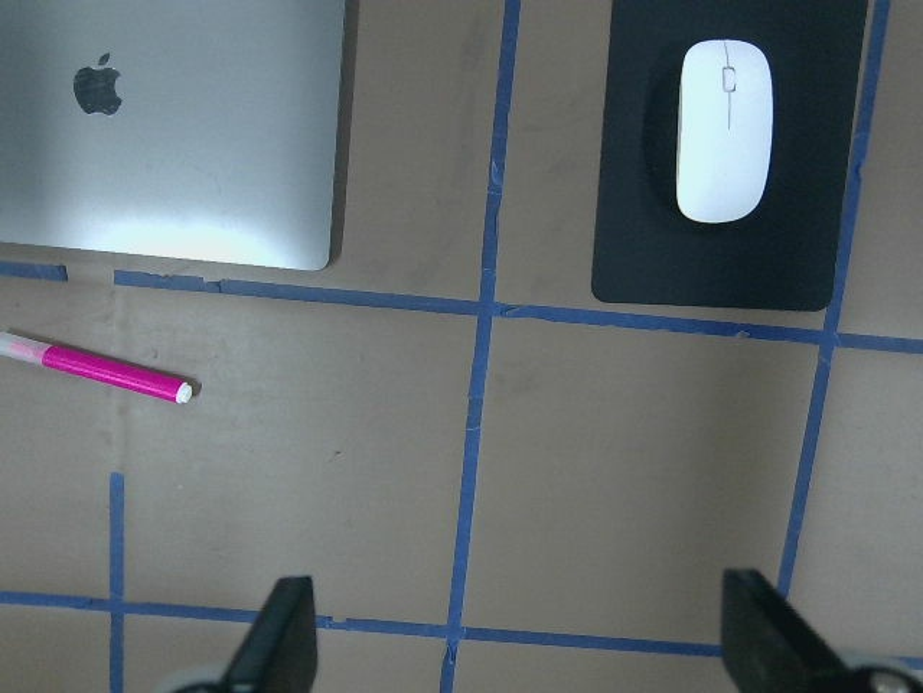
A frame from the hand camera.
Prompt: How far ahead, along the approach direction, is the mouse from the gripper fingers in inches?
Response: 10.9 inches.

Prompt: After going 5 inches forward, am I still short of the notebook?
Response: Yes.

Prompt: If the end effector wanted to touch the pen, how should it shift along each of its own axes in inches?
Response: Left by 10.3 inches, then up by 0.5 inches, then forward by 11.5 inches.

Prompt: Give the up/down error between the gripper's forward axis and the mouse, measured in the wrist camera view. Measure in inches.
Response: Up by 6.4 inches.

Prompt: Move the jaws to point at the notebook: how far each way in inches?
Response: Left by 7.9 inches, then up by 6.5 inches.

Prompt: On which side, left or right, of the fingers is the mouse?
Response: Right.

